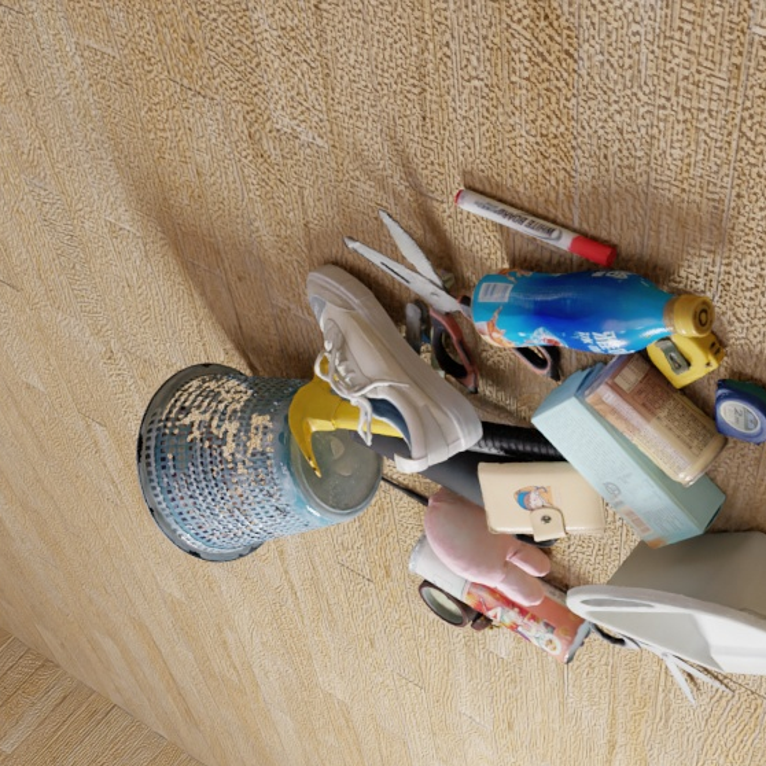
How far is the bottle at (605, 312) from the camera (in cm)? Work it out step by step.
Edge pixels: (470, 312), (713, 312)
Physical size parallel to the image plane ≈ 19.0 cm
Apparent size = 713 - 470 = 243 px
Focal length ≈ 1260 px
Distance = focal length * physical size / apparent size = 1260 * 19.0 / 243 = 98.5 cm
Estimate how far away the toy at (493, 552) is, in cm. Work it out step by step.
Edge pixels: (425, 510), (544, 596)
Physical size parallel to the image plane ≈ 15.6 cm
Apparent size = sqrt((544 - 425)^2 + (596 - 510)^2) = 147 px
Distance = focal length * physical size / apparent size = 1260 * 15.6 / 147 = 133.7 cm
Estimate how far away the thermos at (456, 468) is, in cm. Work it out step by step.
Edge pixels: (381, 480), (563, 457)
Physical size parallel to the image plane ≈ 18.6 cm
Apparent size = sqrt((563 - 381)^2 + (480 - 457)^2) = 183 px
Distance = focal length * physical size / apparent size = 1260 * 18.6 / 183 = 128.1 cm
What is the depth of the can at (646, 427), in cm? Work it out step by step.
Edge pixels: (594, 368), (706, 468)
Physical size parallel to the image plane ≈ 12.5 cm
Apparent size = sqrt((706 - 594)^2 + (468 - 368)^2) = 150 px
Distance = focal length * physical size / apparent size = 1260 * 12.5 / 150 = 105.0 cm
